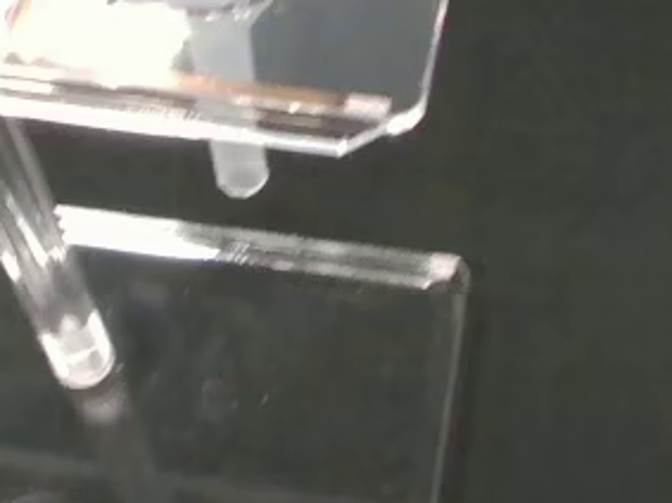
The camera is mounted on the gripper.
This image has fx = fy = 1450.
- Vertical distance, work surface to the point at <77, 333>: 29 millimetres
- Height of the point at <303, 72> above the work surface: 183 millimetres
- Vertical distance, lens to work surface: 351 millimetres
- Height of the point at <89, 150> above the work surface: 0 millimetres
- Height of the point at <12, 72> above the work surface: 180 millimetres
